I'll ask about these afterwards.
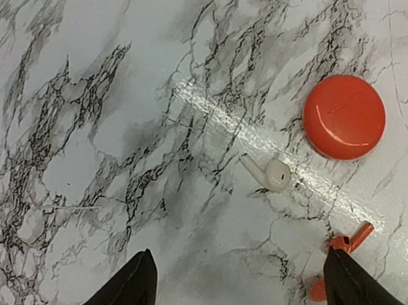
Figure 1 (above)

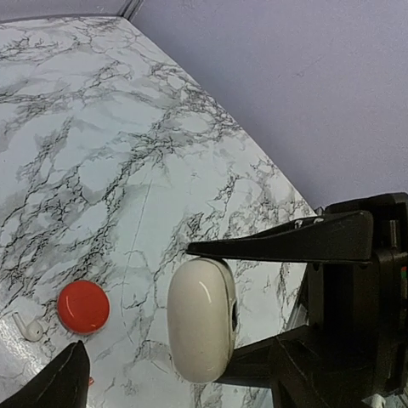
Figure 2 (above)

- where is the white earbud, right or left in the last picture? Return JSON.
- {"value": "left"}
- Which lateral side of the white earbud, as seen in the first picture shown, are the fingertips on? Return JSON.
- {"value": "left"}
